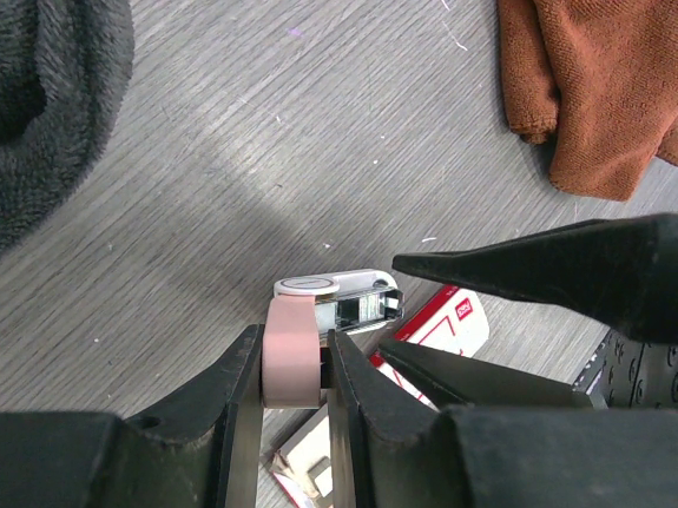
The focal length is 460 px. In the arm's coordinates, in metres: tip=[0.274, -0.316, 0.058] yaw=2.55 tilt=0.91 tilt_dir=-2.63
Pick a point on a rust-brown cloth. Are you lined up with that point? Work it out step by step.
Rust-brown cloth: pixel (590, 64)
Going straight down, the gripper lands at: (241, 315)
Gap right in the picture ≈ 0.166 m
Gap up in the picture ≈ 0.117 m
Picture right, in the arm's axes = (cos(yaw), sin(yaw)) = (cos(2.55), sin(2.55)) = (-0.830, 0.558)
Picture up, in the arm's axes = (-sin(yaw), cos(yaw)) = (-0.558, -0.830)
Move = gap right × picture right + gap up × picture up = 0.166 × (-0.830, 0.558) + 0.117 × (-0.558, -0.830) = (-0.203, -0.004) m
Goal = tip + move = (0.274, -0.316) + (-0.203, -0.004) = (0.071, -0.320) m
Distance to move = √((-0.203)² + (-0.004)²) = 0.203 m
Lined up (within 0.02 m)? 0.203 ≥ 0.02, so no
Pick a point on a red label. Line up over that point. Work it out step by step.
Red label: pixel (463, 310)
Going straight down, the gripper lands at: (241, 315)
Gap right in the picture ≈ 0.117 m
Gap up in the picture ≈ -0.004 m
Picture right, in the arm's axes = (cos(yaw), sin(yaw)) = (cos(2.55), sin(2.55)) = (-0.830, 0.558)
Picture up, in the arm's axes = (-sin(yaw), cos(yaw)) = (-0.558, -0.830)
Move = gap right × picture right + gap up × picture up = 0.117 × (-0.830, 0.558) + (-0.004) × (-0.558, -0.830) = (-0.095, 0.069) m
Goal = tip + move = (0.274, -0.316) + (-0.095, 0.069) = (0.179, -0.247) m
Distance to move = √((-0.095)² + 0.069²) = 0.117 m
Lined up to begin with (within 0.02 m)? 0.117 ≥ 0.02, so no
